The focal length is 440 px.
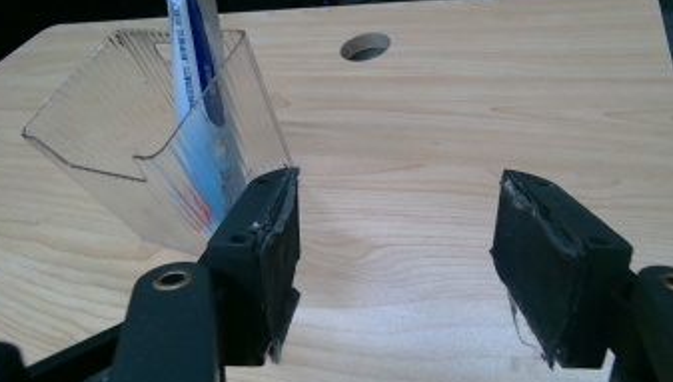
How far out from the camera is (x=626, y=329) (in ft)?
0.215

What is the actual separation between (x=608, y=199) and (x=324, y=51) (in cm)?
29.1

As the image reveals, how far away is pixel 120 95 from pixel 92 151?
0.041 m

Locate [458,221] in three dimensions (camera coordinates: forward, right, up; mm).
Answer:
(261, 74, -18)

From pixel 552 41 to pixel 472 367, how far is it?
0.281 m

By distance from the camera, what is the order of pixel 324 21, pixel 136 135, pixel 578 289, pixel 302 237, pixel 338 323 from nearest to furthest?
pixel 578 289
pixel 338 323
pixel 302 237
pixel 136 135
pixel 324 21

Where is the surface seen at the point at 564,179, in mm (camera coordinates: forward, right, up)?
(259, 141, 7)

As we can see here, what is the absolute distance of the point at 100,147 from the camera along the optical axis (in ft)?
0.944

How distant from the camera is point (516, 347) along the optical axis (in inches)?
8.07

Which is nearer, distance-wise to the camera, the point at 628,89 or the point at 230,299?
the point at 230,299

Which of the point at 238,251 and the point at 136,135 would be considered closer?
the point at 238,251

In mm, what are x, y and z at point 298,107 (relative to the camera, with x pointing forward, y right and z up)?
(380, -32, 73)

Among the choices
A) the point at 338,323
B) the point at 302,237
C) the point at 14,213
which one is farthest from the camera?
the point at 14,213

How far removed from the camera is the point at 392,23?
435mm

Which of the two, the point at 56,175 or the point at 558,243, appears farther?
the point at 56,175

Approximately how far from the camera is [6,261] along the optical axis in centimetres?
34.7

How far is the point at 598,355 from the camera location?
0.072m

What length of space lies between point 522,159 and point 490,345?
0.127 m

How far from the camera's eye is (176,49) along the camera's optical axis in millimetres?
209

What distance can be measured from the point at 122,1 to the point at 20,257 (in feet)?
4.086

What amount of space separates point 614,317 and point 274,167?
0.766 feet

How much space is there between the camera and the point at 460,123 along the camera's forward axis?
1.034 ft

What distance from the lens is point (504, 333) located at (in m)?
0.211
